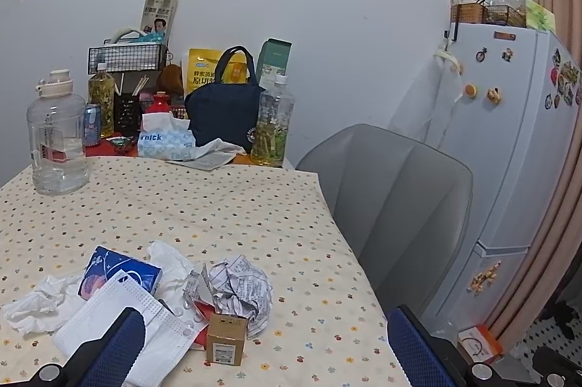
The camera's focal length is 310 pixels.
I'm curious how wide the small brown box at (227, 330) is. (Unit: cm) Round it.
3
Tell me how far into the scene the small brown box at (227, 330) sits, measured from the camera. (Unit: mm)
240
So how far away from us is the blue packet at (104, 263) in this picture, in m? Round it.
0.25
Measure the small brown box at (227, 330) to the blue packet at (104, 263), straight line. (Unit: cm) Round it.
13
